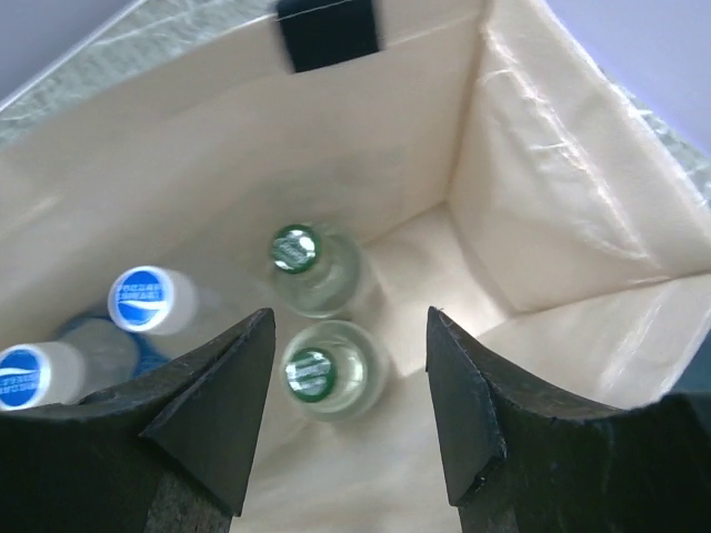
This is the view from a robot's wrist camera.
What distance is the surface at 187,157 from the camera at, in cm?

Looks like 20.2 centimetres.

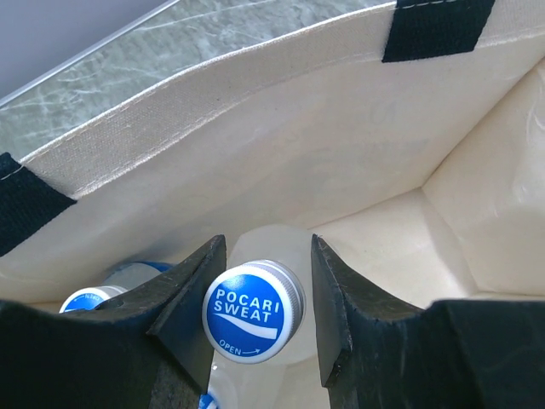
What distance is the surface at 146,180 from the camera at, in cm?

Looks like 15.2 centimetres.

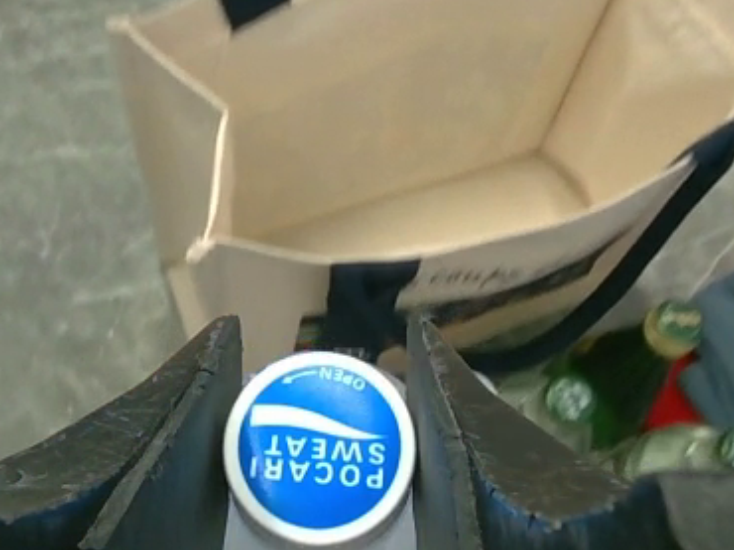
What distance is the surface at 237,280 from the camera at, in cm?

Looks like 34.9 centimetres.

